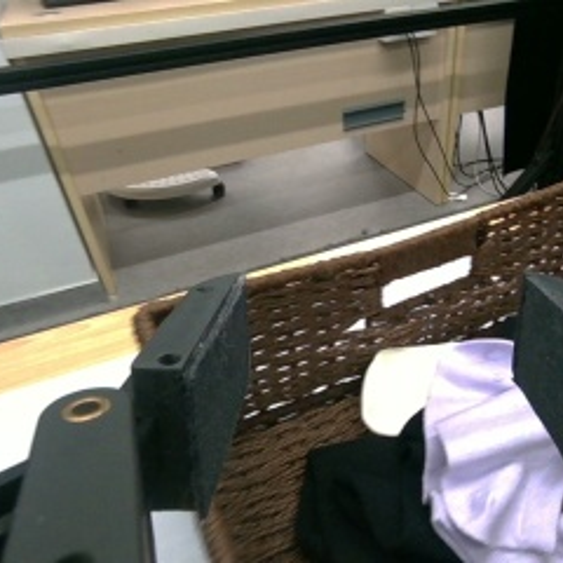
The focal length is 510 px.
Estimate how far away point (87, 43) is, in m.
1.153
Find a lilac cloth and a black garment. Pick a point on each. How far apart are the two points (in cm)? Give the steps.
Lilac cloth: pixel (498, 475), depth ≈ 26.1 cm
Black garment: pixel (362, 519), depth ≈ 28.0 cm
Offset across the image ≈ 7.6 cm
Depth offset = 28.0 - 26.1 = 1.9 cm
Distance = √(offset across the image² + depth offset²) = √(7.6² + 1.9²) = 7.8 cm
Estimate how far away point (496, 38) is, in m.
1.578
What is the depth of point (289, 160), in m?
2.255
